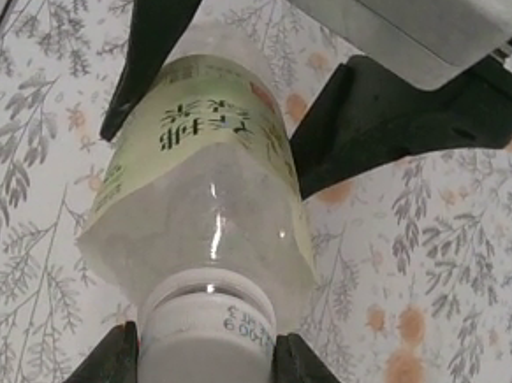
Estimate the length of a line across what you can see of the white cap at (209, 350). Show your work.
Real size ~ 2.7 cm
Endpoints: (142, 348), (272, 352)
Apparent size = sqrt((272 - 142)**2 + (352 - 348)**2) = 130 px
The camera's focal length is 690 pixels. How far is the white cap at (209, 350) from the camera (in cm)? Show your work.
Distance from the camera = focal length * real size / apparent size = 690 * 2.7 / 130 = 14.3 cm
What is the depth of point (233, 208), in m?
0.178
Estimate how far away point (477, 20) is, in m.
0.116
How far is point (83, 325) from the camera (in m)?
0.431
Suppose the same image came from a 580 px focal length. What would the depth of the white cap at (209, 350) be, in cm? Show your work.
Distance from the camera = focal length * real size / apparent size = 580 * 2.7 / 130 = 12.0 cm
